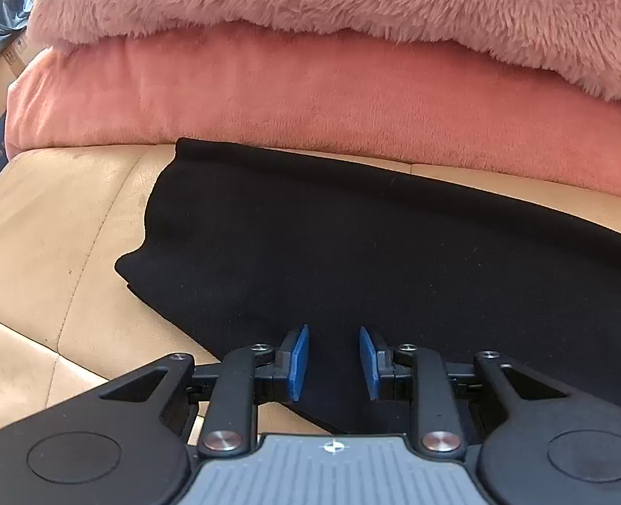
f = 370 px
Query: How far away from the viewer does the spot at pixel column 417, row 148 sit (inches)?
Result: 8.6 inches
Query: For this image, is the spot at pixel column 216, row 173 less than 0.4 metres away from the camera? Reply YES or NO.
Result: YES
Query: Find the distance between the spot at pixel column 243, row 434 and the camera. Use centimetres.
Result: 6.4 centimetres
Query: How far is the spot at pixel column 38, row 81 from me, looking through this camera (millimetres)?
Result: 298 millimetres
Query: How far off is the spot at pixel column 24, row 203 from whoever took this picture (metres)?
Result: 0.259 metres
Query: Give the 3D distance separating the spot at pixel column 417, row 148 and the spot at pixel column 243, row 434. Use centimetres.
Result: 20.1 centimetres
